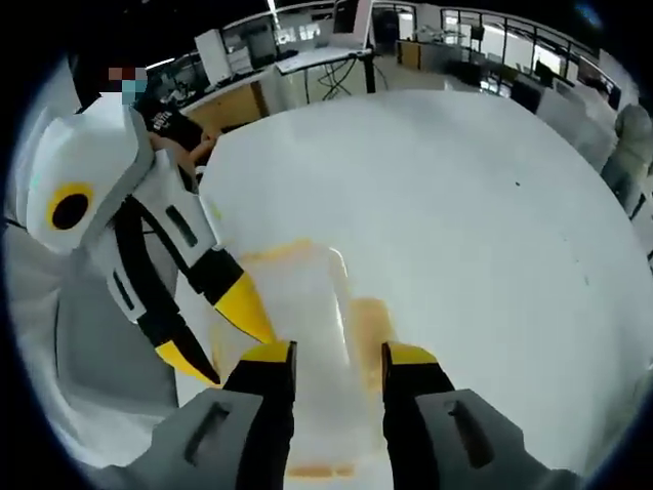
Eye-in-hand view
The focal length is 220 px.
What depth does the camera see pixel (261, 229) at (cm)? approx. 29.5 cm
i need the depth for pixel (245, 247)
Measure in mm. approx. 282 mm
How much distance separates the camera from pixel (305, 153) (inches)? approx. 15.2 in
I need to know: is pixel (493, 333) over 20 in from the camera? nope
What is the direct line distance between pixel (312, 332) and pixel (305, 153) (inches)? approx. 12.6 in
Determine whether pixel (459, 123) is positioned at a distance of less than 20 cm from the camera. nope
